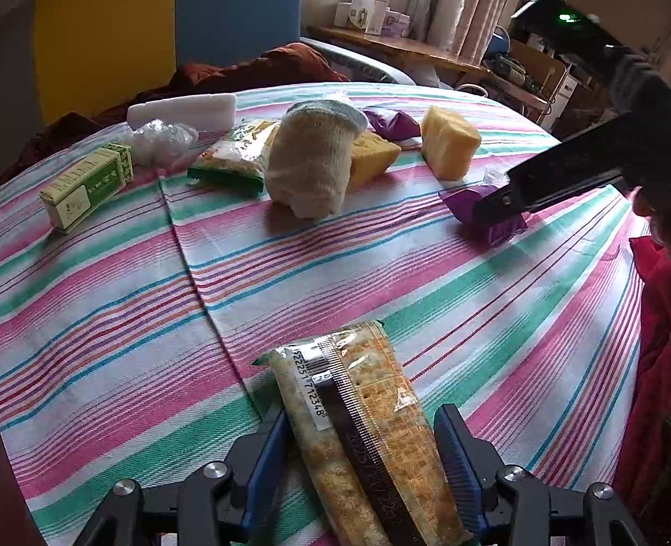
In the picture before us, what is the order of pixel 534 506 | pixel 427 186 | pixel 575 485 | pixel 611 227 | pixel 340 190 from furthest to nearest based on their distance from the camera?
pixel 611 227 → pixel 427 186 → pixel 340 190 → pixel 575 485 → pixel 534 506

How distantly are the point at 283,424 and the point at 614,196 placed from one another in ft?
2.180

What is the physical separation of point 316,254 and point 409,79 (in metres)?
0.654

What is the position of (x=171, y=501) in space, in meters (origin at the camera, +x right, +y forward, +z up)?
(-0.045, 0.060, -0.056)

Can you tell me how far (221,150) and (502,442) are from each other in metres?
0.256

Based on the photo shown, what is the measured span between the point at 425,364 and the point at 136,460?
0.136 meters

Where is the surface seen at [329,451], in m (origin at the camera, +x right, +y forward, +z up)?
(-0.003, 0.093, -0.057)

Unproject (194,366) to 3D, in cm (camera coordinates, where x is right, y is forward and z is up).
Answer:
(-6.2, 12.7, -3.8)

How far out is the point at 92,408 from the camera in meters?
0.104

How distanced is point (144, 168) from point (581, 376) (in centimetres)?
35.5

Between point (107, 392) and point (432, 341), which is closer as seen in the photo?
point (107, 392)

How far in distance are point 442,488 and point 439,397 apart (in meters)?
0.051

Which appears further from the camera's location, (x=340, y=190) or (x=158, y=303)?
(x=340, y=190)

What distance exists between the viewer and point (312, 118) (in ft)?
0.592

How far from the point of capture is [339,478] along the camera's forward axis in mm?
87

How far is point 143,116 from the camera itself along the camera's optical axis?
215mm

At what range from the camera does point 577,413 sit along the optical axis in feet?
0.427

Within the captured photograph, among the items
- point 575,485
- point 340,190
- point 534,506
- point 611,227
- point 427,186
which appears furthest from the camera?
point 611,227

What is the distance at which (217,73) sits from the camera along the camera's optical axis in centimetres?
48.5

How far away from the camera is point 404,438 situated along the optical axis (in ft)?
0.315

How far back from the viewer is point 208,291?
0.507 feet

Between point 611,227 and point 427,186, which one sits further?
point 611,227

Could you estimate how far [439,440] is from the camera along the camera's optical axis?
0.311 ft
